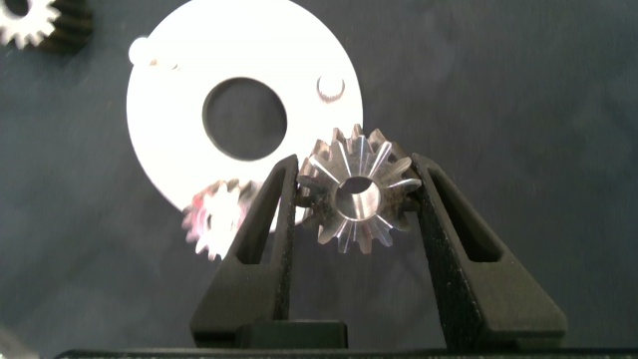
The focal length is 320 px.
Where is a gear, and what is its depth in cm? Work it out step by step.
Location: (355, 213)
Edges: (299, 174), (406, 203)
Span in the image = √((406 − 299)² + (203 − 174)²) = 111 px
Actual span ≈ 3.6 cm
Distance from the camera = focal length × actual span ÷ span in the image = 320 × 3.6 ÷ 111 = 10.4 cm
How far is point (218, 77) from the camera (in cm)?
18.6
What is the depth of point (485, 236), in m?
0.083
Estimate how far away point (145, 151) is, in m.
0.194
